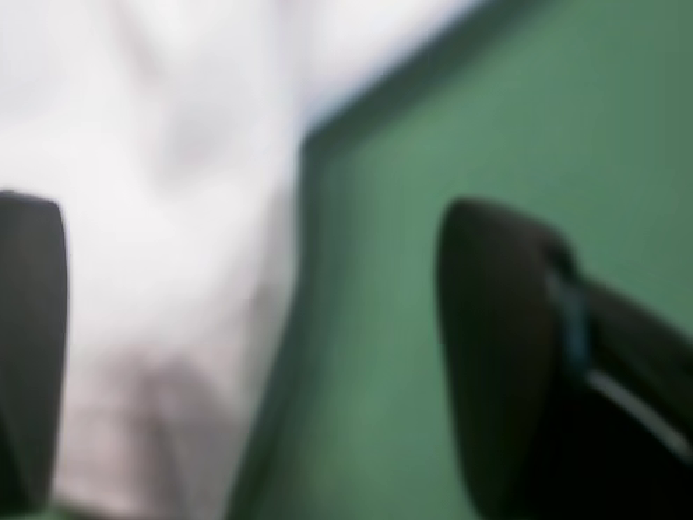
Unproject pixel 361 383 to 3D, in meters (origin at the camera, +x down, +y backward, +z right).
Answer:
(0.025, -0.155, 0.002)

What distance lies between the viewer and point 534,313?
8.5 centimetres

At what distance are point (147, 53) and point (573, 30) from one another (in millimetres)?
87

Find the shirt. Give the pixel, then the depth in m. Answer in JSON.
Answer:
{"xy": [166, 368], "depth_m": 0.147}

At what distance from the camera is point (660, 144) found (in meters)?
0.161

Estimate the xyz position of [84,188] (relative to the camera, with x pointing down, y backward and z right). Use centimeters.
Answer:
(-1.5, -15.5, -5.5)

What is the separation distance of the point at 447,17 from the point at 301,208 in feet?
0.160

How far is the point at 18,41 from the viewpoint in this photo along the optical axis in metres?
0.163

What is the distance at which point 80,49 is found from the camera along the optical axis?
162mm

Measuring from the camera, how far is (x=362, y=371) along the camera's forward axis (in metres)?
0.155

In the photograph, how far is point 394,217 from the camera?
0.522ft

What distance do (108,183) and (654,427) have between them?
117mm

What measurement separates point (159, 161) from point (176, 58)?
0.070ft

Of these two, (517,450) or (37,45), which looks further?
(37,45)

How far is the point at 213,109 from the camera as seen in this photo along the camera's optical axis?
15.4 centimetres

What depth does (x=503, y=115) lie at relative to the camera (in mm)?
162

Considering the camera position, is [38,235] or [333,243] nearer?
[38,235]
